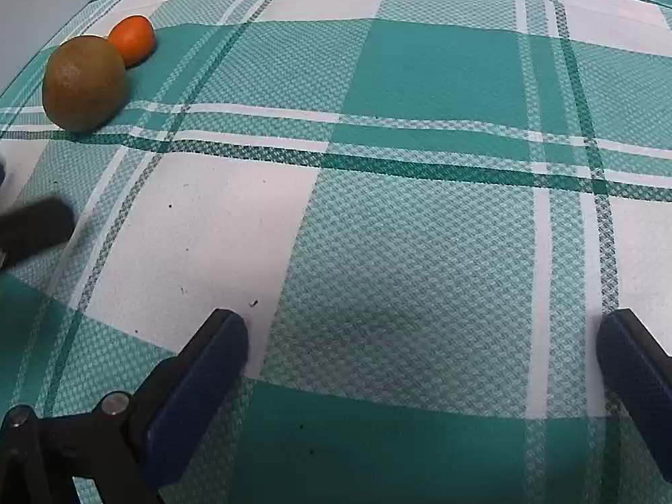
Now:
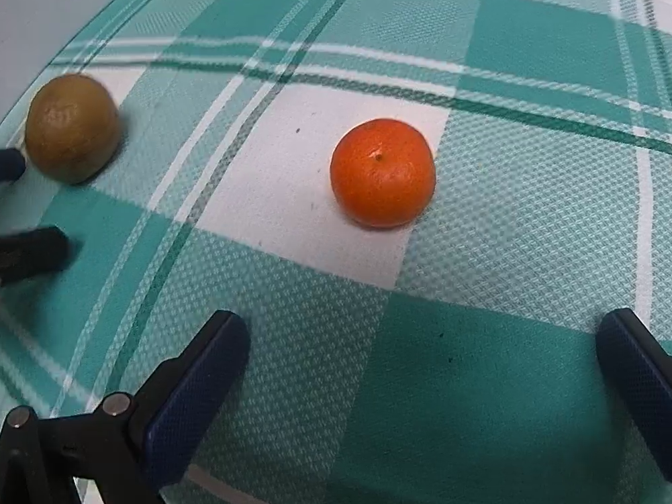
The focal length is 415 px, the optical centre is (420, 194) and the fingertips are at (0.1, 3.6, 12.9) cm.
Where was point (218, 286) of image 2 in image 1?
[104, 375]
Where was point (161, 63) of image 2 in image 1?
[61, 134]
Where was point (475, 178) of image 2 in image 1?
[341, 248]
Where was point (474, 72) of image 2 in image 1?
[351, 119]
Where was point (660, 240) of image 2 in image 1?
[561, 299]
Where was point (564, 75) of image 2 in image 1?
[454, 110]
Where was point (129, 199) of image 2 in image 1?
[32, 285]
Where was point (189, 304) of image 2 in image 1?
[83, 391]
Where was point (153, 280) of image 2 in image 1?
[55, 368]
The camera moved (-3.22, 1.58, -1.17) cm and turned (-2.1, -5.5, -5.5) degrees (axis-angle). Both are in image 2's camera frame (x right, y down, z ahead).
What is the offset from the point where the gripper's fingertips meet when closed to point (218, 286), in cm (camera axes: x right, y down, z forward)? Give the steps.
Match in image 1: (104, 375)
Lens distortion: too large to triangulate
Depth by eye ≈ 11.8 cm
Right of the camera ≈ -6.4 cm
Down from the camera ≈ 2.9 cm
Offset = (right, down, depth) − fingertips = (-6.4, 2.9, 11.8) − (0.1, 3.6, 12.9) = (-6.5, -0.7, -1.1) cm
Between the fingers? no
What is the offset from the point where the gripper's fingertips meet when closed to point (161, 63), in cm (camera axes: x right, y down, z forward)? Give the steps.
Match in image 1: (61, 134)
Lens distortion: too large to triangulate
Depth by eye ≈ 19.0 cm
Right of the camera ≈ -14.5 cm
Down from the camera ≈ -7.3 cm
Offset = (right, down, depth) − fingertips = (-14.5, -7.3, 19.0) − (0.1, 3.6, 12.9) = (-14.6, -10.9, 6.1) cm
Between the fingers? no
